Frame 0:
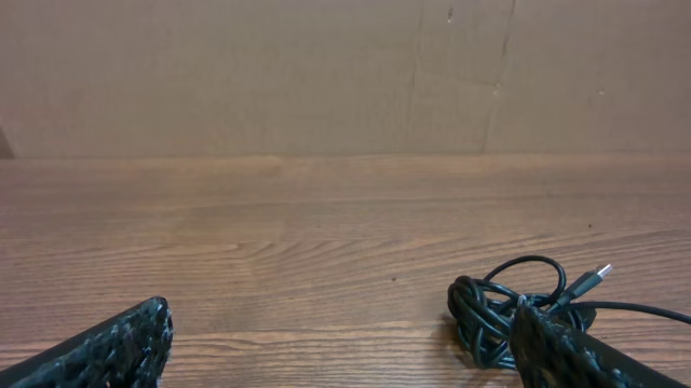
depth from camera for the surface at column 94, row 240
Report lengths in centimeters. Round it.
Around 40 cm.
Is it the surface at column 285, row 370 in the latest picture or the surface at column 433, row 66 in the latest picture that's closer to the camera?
The surface at column 285, row 370 in the latest picture.
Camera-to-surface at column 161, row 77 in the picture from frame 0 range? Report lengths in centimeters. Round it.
Around 55 cm.
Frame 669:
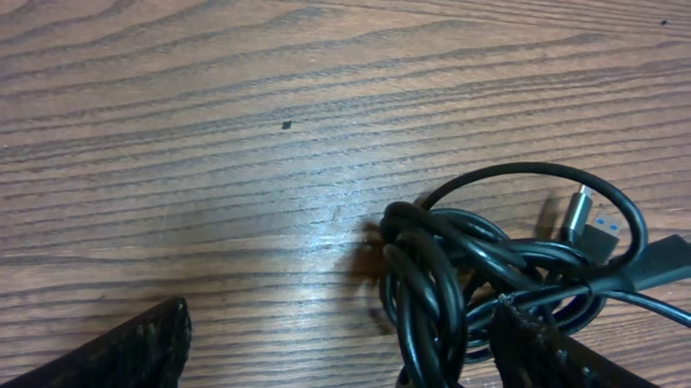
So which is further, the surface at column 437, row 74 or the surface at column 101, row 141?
The surface at column 437, row 74.
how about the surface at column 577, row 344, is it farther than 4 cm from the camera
Yes.
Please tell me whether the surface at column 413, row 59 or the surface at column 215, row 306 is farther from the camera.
The surface at column 413, row 59.
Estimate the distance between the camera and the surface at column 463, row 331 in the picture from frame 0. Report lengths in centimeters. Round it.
Around 28 cm.
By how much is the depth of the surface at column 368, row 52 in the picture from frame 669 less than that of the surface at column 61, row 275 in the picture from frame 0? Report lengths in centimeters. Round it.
16 cm.
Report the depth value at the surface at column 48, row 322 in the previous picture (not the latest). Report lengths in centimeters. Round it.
Around 30 cm.
